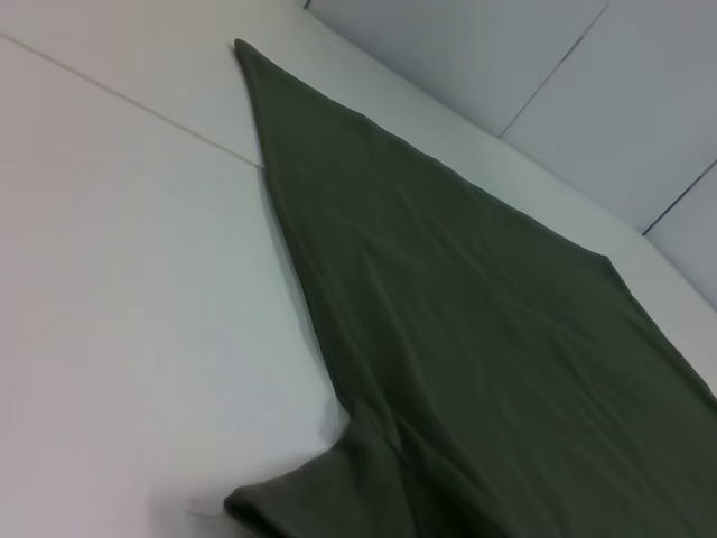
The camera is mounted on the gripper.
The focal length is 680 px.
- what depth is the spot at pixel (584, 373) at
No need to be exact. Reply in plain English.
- The spot at pixel (584, 373) sits about 49 cm away.
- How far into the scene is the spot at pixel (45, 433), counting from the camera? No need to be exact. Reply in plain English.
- Roughly 19 cm.
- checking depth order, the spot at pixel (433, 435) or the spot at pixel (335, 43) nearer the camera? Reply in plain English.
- That's the spot at pixel (433, 435).
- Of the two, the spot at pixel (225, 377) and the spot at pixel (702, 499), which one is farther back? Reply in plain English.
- That's the spot at pixel (702, 499).
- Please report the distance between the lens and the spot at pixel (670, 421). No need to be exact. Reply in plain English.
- 53 cm, roughly.
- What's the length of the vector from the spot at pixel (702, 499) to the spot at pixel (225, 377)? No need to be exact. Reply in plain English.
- I'd say 35 cm.
